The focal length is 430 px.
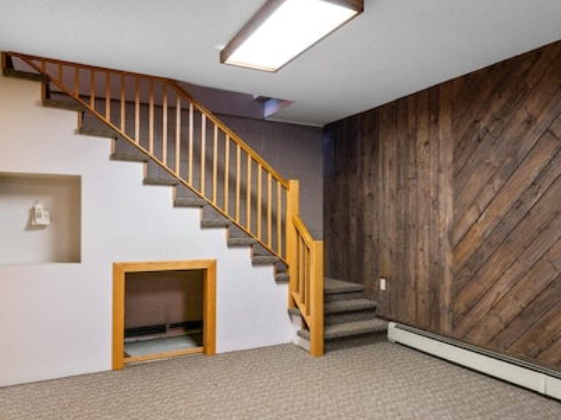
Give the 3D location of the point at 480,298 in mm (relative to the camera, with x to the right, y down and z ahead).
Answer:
(1610, 711, 3285)

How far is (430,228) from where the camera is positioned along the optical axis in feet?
12.6

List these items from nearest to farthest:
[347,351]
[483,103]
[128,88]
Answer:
[483,103], [347,351], [128,88]

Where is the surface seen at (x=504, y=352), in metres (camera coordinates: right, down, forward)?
(1.70, 1.09, 3.08)

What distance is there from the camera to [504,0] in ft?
7.45

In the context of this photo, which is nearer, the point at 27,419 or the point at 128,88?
the point at 27,419

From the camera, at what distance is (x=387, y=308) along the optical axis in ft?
14.3

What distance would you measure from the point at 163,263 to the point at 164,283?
103 cm

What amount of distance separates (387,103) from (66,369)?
3690 mm

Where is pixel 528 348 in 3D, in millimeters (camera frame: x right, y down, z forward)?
(1784, 1000, 2896)

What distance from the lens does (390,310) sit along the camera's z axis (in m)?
4.31

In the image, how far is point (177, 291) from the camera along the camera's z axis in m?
4.86

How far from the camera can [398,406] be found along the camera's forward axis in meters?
2.66

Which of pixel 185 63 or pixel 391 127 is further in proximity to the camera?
pixel 391 127

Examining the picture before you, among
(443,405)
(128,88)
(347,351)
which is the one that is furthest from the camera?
(128,88)

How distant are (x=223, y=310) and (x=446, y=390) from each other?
6.66 feet

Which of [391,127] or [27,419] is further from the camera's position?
[391,127]

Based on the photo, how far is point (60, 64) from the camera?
145 inches

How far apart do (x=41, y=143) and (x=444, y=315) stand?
139 inches

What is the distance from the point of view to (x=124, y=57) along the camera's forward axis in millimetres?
3458

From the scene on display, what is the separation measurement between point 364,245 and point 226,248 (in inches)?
62.3

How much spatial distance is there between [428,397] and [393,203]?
6.67ft

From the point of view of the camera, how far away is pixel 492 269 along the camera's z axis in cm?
319
